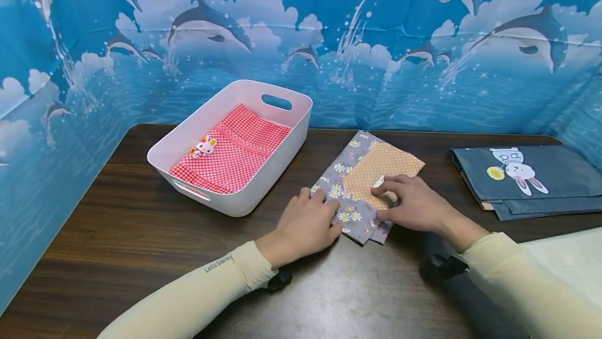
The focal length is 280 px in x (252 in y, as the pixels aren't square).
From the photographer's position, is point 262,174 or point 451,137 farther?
point 451,137

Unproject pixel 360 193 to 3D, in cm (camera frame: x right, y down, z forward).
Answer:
(11.3, 5.0, 55.8)

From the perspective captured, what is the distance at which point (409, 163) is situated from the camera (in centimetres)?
59.9

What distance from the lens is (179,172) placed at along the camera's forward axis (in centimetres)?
54.7

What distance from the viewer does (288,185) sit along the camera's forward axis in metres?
0.574

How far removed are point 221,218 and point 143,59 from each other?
1.289 ft

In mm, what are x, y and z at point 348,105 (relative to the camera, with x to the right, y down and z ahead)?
(110, -169, 668)

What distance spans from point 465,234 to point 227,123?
50.2cm

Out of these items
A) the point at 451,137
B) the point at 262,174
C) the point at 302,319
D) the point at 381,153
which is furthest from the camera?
the point at 451,137

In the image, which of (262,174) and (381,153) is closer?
(262,174)

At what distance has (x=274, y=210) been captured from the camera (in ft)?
1.762

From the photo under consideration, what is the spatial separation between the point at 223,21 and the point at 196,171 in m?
0.321

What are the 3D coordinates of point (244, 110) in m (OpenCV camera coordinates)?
(-0.135, -0.159, 0.667)

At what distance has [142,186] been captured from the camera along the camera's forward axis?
58.8 cm

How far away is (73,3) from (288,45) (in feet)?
1.249

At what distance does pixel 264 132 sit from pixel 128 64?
0.333 m

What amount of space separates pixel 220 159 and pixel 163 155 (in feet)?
0.393

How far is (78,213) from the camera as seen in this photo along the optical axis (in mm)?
540

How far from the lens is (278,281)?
0.422 metres

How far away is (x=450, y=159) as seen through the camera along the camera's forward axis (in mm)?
643

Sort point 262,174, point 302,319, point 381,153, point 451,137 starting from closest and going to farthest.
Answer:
point 302,319 → point 262,174 → point 381,153 → point 451,137

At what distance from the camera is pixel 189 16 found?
484mm
